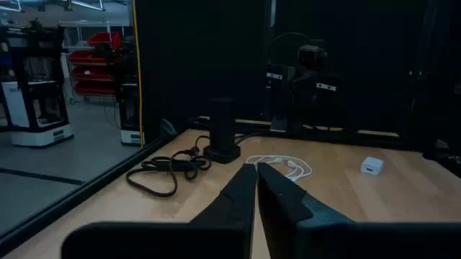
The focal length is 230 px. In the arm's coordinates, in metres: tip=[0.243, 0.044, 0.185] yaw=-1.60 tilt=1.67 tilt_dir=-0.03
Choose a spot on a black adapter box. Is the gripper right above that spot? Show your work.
Black adapter box: at (222, 131)
Spot straight below the gripper: below the picture
Error right in the picture ≈ -0.031 m
Error up in the picture ≈ 0.437 m
Picture right, in the arm's axes = (cos(yaw), sin(yaw)) = (cos(-1.60), sin(-1.60)) = (-0.029, -1.000)
Picture up, in the arm's axes = (-sin(yaw), cos(yaw)) = (1.000, -0.029)
Move = error right * picture right + error up * picture up = -0.031 * (-0.029, -1.000) + 0.437 * (1.000, -0.029) = (0.438, 0.018) m
Target = tip + move = (0.243, 0.044) + (0.438, 0.018) = (0.681, 0.062) m
Length of the move = sqrt(0.438^2 + 0.018^2) = 0.438 m
Lined up (within 0.02 m)? 0.438 >= 0.02, so no
